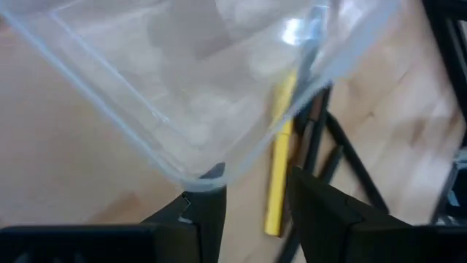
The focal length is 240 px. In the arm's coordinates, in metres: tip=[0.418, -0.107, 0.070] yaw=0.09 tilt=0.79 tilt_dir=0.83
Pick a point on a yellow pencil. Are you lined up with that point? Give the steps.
Yellow pencil: at (284, 90)
Where the gripper would land if lowered vertically: (200, 173)
Offset right in the image ≈ 0.075 m
Offset up in the image ≈ 0.070 m
Image right, in the arm's axes = (cos(yaw), sin(yaw)) = (cos(0.09), sin(0.09)) = (0.996, 0.090)
Image up, in the arm's axes = (-sin(yaw), cos(yaw)) = (-0.090, 0.996)
Move = offset right · image right + offset up · image up = 0.075 · (0.996, 0.090) + 0.070 · (-0.090, 0.996) = (0.068, 0.076) m
Goal = tip + move = (0.418, -0.107) + (0.068, 0.076) = (0.486, -0.031) m
Distance to move = √(0.068² + 0.076²) = 0.102 m
Lined up (within 0.02 m)? 0.102 ≥ 0.02, so no
